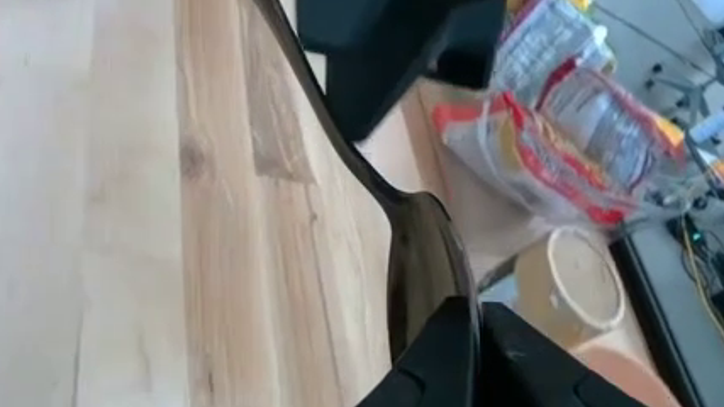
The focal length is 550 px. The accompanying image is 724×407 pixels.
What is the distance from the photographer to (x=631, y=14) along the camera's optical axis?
158.43 inches

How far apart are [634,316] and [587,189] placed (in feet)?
0.605

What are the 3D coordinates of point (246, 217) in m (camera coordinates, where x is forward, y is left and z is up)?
(0.319, 0.064, -0.009)

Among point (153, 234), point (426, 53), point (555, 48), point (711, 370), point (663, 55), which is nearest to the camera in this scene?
point (426, 53)

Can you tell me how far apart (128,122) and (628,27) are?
14.444 ft

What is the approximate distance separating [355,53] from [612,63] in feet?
1.298

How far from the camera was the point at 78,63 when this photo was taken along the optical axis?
316 millimetres

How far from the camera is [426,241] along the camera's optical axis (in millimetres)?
117

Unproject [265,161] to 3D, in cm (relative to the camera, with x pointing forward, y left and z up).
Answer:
(34.8, 5.8, 2.5)

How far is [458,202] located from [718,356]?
256.0 centimetres

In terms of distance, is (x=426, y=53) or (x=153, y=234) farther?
(x=153, y=234)

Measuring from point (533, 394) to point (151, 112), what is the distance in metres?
0.301

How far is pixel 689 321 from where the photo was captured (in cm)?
235.1

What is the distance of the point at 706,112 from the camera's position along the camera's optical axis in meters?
3.404

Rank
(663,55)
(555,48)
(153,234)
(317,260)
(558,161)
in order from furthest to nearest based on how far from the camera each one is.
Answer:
(663,55), (555,48), (558,161), (317,260), (153,234)

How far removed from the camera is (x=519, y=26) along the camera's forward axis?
18.03 inches

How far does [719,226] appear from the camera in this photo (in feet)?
9.820

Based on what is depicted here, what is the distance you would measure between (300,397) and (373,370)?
0.048 m

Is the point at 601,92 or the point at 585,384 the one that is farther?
the point at 601,92

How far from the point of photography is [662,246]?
102.10 inches

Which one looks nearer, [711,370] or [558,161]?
[558,161]

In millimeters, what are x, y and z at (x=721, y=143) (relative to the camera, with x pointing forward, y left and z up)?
(3314, -2315, 393)

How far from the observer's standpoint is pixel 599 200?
38.2 cm
